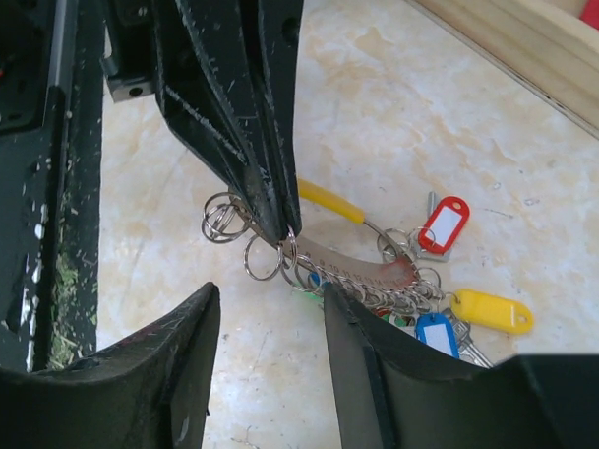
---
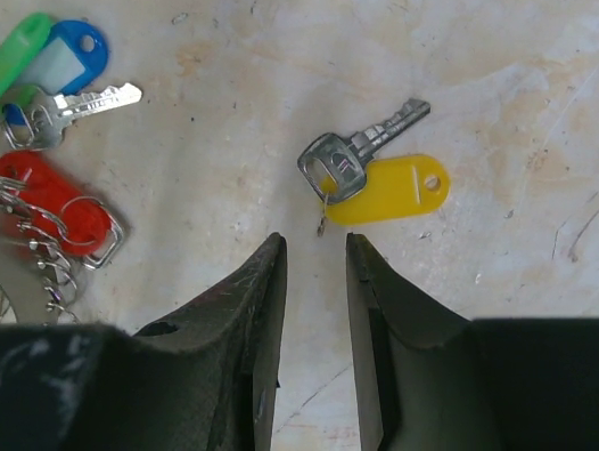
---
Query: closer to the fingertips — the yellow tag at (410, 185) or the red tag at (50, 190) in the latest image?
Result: yellow tag
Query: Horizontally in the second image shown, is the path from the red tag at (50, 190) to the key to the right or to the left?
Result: right
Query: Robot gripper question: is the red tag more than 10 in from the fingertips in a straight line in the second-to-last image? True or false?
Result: False.
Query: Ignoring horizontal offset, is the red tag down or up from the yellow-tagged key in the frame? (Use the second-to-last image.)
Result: up
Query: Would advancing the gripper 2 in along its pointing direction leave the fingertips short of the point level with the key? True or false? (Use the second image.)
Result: False.
